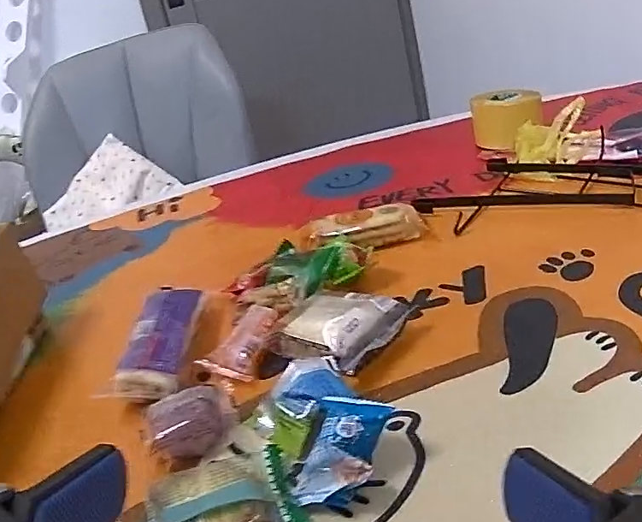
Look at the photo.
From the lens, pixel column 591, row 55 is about 1.118 m away.
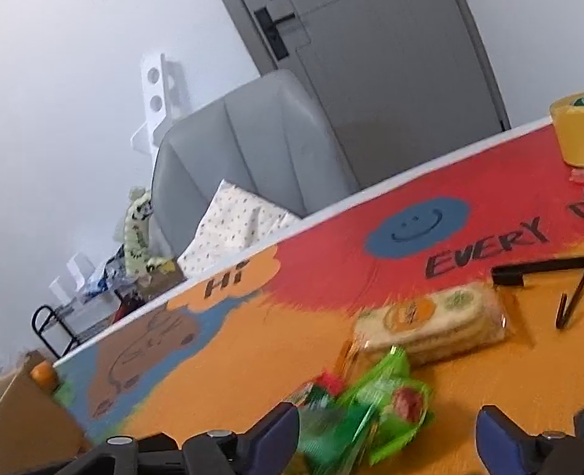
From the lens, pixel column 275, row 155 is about 1.040 m away.
